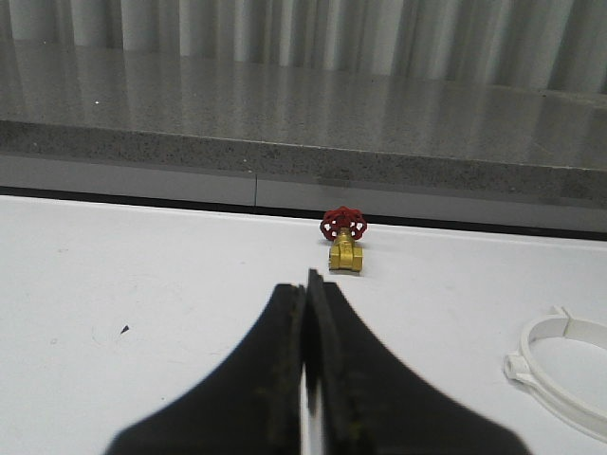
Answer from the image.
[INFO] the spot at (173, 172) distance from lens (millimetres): 565
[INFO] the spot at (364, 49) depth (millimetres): 1012
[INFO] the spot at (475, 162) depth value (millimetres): 539
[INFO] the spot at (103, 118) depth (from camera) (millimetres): 571
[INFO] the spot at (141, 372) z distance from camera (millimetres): 340
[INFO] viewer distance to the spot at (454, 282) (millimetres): 481
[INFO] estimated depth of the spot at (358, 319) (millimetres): 99
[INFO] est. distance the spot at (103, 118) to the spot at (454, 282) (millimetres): 449
